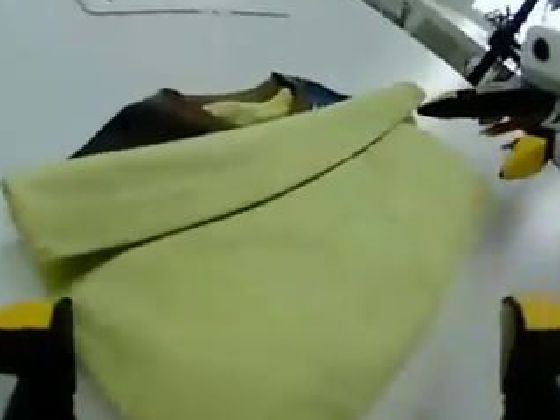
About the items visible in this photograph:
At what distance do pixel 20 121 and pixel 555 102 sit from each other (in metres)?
0.42

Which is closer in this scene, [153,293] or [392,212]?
[153,293]

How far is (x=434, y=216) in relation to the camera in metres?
0.28

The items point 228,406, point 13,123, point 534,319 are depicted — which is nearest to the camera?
point 534,319

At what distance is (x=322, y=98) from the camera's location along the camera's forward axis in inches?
12.71

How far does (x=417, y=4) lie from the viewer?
1.98m

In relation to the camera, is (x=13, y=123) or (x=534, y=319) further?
(x=13, y=123)

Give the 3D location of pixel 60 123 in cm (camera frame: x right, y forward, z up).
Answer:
(-12.8, 18.3, 4.5)

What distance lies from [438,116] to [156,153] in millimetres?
304

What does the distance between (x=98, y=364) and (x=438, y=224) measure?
256mm

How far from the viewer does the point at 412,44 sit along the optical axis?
0.71 meters

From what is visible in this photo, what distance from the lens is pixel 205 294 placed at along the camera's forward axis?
0.16m

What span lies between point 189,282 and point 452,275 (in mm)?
187

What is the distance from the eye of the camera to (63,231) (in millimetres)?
131

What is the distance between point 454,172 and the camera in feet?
1.15

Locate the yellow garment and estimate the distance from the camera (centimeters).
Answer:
[268, 263], 18.7 centimeters

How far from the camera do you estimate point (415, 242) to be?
251 mm

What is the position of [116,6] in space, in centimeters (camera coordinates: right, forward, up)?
(-15.9, 28.8, 18.8)
